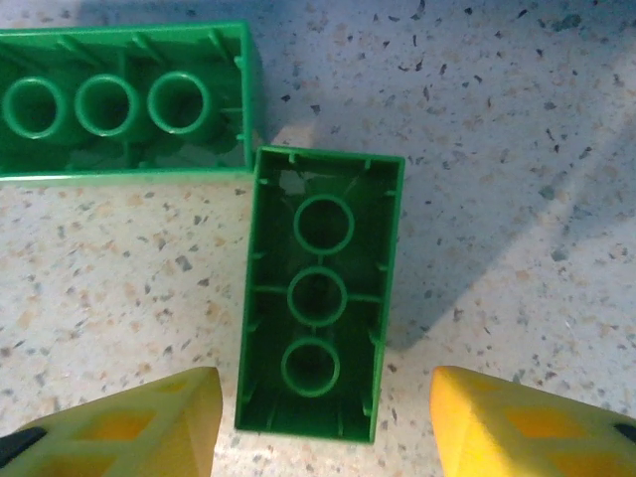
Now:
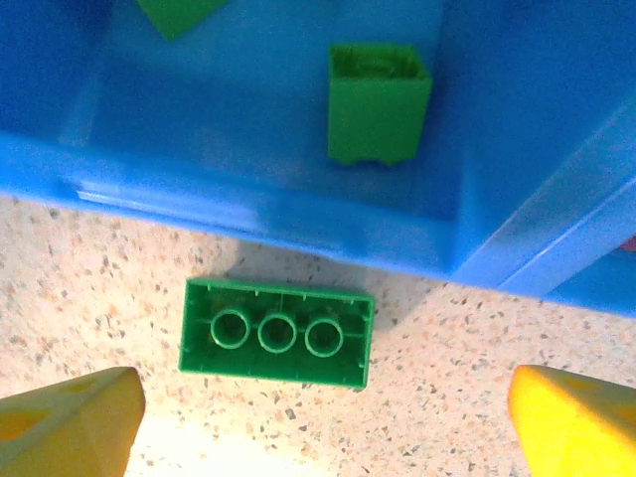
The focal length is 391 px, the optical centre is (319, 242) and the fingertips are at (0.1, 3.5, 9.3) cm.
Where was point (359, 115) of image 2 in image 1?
out of view
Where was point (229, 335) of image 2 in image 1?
[37, 118]
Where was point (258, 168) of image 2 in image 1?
out of view
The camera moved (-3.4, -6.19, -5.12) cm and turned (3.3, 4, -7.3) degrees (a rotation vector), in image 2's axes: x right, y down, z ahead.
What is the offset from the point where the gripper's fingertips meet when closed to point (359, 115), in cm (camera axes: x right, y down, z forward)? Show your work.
In image 1: out of view, so can't triangulate
Depth ≈ 12.9 cm
Right of the camera = (x − centre x) × depth / focal length = (359 − 319) × 12.9 / 391 = 1.3 cm
Down from the camera = (y − centre y) × depth / focal length = (115 − 242) × 12.9 / 391 = -4.2 cm
From the fingertips = (right, down, depth) − fingertips = (1.3, -4.2, 12.9) − (0.1, 3.5, 9.3) = (1.2, -7.7, 3.6) cm
Between the fingers? no
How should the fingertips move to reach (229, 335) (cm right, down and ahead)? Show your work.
In image 1: (37, 118)
Lens distortion: small
Without the rotation = (37, 118) rotated by (-3.3, -4, 7.3) degrees = (17, 99)
Shift in y = 99 − 335 = -236 px
Pixels from centre = 99 − 242 = -143 px
Depth = (focal length × move down − pixels from centre × move ahead) / shift = (391 × (-6.19) − (-143) × (-5.12)) / (-236) = (-2420.29 − 732.16) / (-236) = -3152.45 / (-236) = 13.4 cm
Right of the camera = (x − centre x) × depth / focal length = (229 − 319) × 13.4 / 391 = -3.1 cm
Down from the camera = (y − centre y) × depth / focal length = (335 − 242) × 13.4 / 391 = 3.2 cm
From the fingertips = (right, down, depth) − fingertips = (-3.1, 3.2, 13.4) − (0.1, 3.5, 9.3) = (-3.2, -0.3, 4.1) cm
Between the fingers? no
